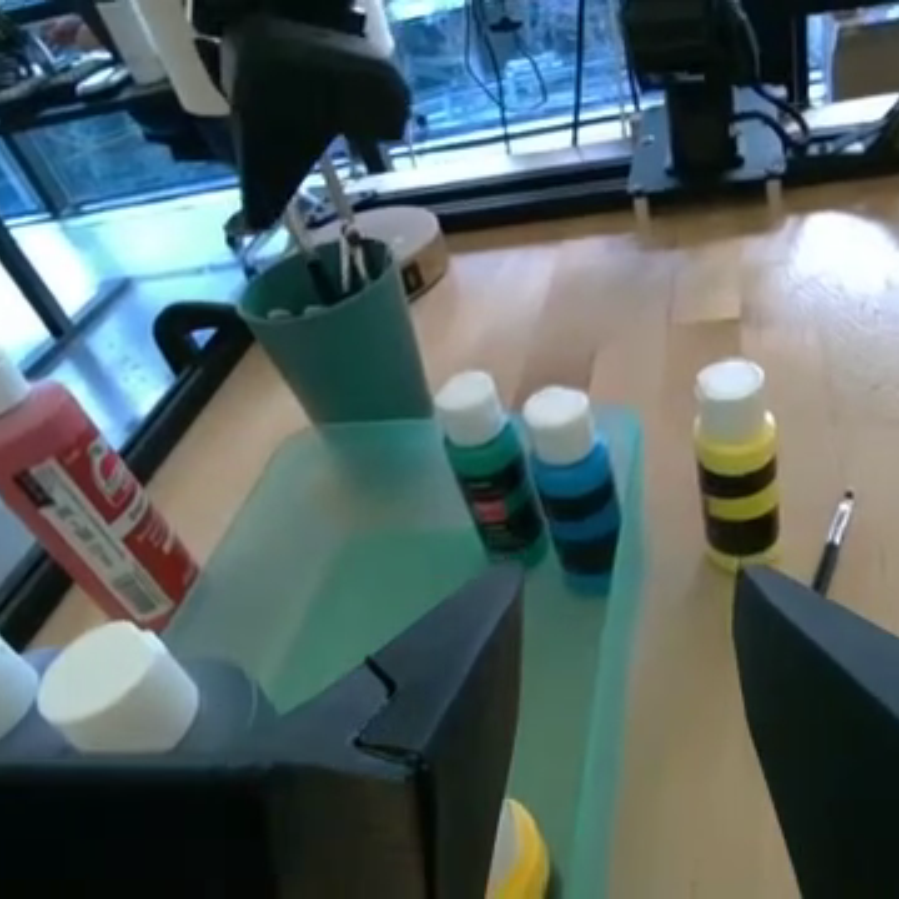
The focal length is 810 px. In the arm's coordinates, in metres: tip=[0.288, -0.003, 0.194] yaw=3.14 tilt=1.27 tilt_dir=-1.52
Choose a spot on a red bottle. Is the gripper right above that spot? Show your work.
Red bottle: pixel (31, 445)
Spot straight below the gripper: below the image
Offset right in the image ≈ -0.246 m
Offset up in the image ≈ 0.195 m
Image right, in the arm's axes = (cos(yaw), sin(yaw)) = (cos(3.14), sin(3.14)) = (-1.000, 0.002)
Image up, in the arm's axes = (-sin(yaw), cos(yaw)) = (-0.002, -1.000)
Move = offset right × image right + offset up × image up = -0.246 × (-1.000, 0.002) + 0.195 × (-0.002, -1.000) = (0.246, -0.195) m
Goal = tip + move = (0.288, -0.003) + (0.246, -0.195) = (0.534, -0.198) m
Distance to move = √(0.246² + (-0.195)²) = 0.314 m
Lined up (within 0.02 m)? 0.314 ≥ 0.02, so no
